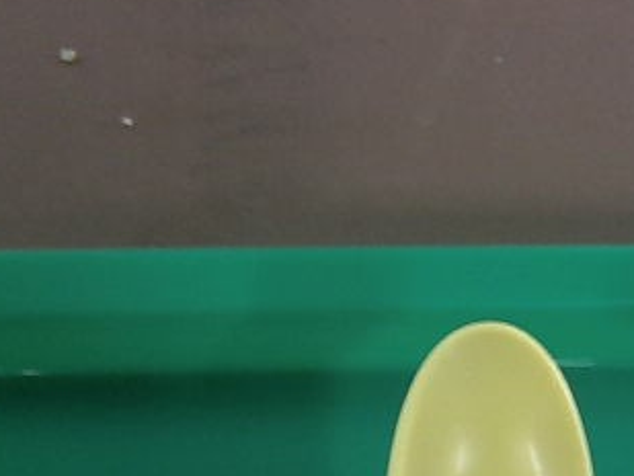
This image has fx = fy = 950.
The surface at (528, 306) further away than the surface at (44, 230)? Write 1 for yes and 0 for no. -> 0
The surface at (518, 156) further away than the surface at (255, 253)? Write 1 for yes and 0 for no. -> 1
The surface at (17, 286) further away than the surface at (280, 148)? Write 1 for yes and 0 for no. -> 0
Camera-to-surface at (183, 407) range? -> 23.6 centimetres
